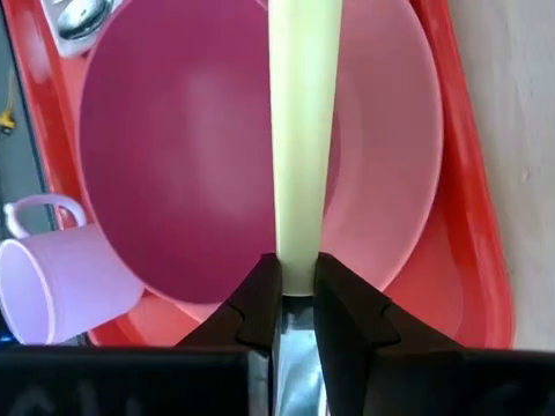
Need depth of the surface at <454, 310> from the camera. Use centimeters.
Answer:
About 19.4 centimeters.
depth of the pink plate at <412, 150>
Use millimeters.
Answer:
About 178 millimeters.
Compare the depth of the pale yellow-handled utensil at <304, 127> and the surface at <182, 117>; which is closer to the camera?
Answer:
The pale yellow-handled utensil at <304, 127>.
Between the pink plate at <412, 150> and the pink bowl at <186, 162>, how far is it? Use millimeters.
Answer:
About 129 millimeters.
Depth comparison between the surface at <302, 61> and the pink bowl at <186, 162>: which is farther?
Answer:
The pink bowl at <186, 162>.
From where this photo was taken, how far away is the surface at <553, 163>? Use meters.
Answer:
About 0.169 meters.
